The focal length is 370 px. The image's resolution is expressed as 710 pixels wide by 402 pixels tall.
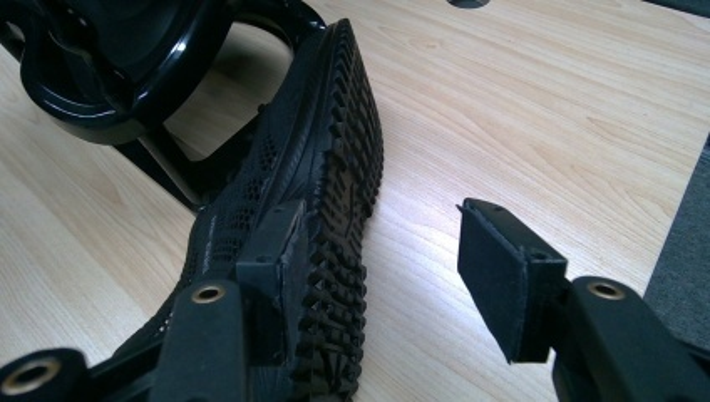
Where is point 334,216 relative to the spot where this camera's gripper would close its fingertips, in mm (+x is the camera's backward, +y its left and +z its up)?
(-72, 19, -2)

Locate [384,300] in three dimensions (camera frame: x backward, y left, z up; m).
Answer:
(-0.230, -0.019, -0.063)

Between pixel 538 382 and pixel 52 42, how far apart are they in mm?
339

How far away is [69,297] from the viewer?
0.246m

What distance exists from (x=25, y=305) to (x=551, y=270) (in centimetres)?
31.9

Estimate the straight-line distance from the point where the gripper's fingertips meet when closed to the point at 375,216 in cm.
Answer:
14.9

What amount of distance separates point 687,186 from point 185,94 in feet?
1.105

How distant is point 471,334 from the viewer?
0.708 ft

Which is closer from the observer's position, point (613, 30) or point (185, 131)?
point (185, 131)

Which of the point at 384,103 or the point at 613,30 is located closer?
the point at 384,103

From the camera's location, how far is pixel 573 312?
2.54 inches

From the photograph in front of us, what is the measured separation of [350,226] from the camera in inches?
8.24

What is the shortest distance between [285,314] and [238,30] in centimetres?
39.2

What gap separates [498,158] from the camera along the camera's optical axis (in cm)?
28.0

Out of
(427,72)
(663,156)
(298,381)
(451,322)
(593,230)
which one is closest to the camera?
(298,381)

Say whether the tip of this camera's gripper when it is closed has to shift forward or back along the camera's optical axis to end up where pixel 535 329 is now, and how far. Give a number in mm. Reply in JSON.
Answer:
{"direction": "back", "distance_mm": 39}

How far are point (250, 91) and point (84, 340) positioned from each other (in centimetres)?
23.4

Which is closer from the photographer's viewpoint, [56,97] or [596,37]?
[56,97]

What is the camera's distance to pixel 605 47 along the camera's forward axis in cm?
33.4

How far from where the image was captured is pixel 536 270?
0.070m

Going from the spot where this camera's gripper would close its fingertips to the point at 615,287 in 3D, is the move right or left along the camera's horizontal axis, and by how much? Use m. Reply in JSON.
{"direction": "right", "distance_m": 0.039}

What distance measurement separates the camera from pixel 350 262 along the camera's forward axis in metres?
0.195

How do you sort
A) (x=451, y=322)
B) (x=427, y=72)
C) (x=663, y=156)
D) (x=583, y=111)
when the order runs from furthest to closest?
(x=427, y=72) → (x=583, y=111) → (x=663, y=156) → (x=451, y=322)

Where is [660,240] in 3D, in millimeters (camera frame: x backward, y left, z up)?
(-237, -201, -26)

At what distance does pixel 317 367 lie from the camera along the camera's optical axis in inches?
5.95

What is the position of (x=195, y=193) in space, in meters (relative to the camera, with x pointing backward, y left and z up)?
(-0.250, 0.110, 0.005)

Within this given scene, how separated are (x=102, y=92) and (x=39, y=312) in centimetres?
16.9
